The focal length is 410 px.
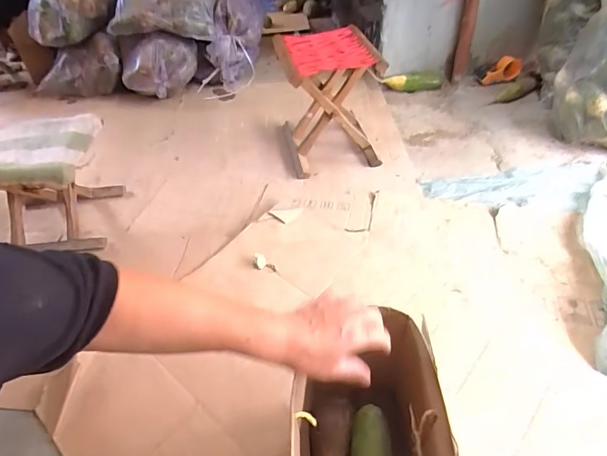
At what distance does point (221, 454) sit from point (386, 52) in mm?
1527

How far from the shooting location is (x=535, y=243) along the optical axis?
983mm

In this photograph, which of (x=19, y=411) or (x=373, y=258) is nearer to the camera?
(x=19, y=411)

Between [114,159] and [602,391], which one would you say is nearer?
[602,391]

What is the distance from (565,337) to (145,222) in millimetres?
1083

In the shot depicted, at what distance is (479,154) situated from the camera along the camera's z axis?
1.28 meters

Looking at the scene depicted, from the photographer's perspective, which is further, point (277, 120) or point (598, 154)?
point (277, 120)

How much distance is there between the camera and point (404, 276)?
3.023 feet

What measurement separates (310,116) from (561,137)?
32.04 inches

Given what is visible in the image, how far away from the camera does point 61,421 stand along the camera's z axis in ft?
2.38

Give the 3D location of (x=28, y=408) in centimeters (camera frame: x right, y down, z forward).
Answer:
(-50.7, 33.3, 75.3)

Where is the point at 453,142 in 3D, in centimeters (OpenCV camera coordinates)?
(49.1, -28.0, 133.4)

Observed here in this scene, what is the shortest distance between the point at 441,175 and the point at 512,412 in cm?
72.0

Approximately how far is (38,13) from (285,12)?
1521mm

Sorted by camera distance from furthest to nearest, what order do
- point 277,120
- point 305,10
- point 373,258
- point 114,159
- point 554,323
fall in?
point 305,10 > point 277,120 > point 114,159 > point 373,258 > point 554,323

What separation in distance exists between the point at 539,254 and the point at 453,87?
935 mm

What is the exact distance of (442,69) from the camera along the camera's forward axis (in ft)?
5.37

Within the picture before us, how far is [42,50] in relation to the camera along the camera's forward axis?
1784 millimetres

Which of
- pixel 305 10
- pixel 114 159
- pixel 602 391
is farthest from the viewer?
pixel 305 10

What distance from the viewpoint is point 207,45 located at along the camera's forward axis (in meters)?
1.67

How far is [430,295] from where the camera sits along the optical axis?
2.875ft

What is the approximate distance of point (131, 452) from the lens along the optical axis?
68.7 centimetres

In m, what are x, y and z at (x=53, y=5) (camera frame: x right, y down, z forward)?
(-0.950, -0.843, 1.552)
